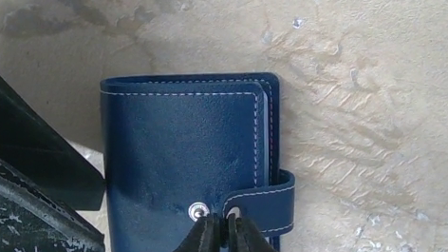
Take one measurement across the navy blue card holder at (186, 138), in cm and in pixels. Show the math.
Real size ≈ 7.2 cm
Opposite edges: (105, 178), (279, 167)
Apparent size = √((279 - 105)² + (178 - 167)²) = 174 px
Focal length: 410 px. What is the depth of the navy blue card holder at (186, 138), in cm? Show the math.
Depth = focal length × real size / apparent size = 410 × 7.2 / 174 = 17.0 cm
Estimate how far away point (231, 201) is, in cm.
15.6
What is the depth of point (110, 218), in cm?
17.8
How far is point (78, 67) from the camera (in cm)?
18.9
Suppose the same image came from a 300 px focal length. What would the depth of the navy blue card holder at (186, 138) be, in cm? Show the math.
Depth = focal length × real size / apparent size = 300 × 7.2 / 174 = 12.4 cm
